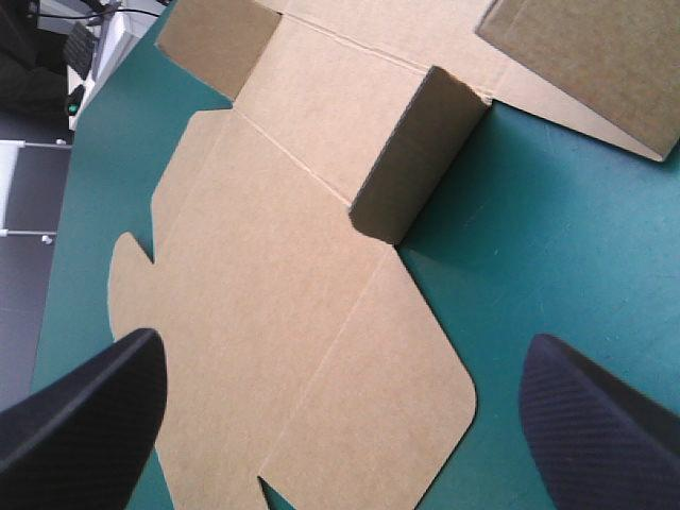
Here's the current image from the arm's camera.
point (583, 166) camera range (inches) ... 9.8
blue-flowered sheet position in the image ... not in frame
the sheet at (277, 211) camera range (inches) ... 16.6
